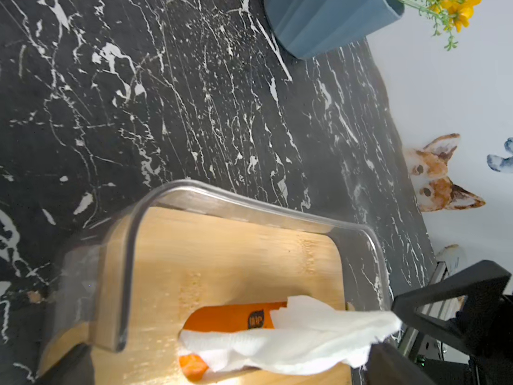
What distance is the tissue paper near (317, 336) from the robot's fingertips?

6cm

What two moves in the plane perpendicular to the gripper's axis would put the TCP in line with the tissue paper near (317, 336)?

4cm right / 3cm down

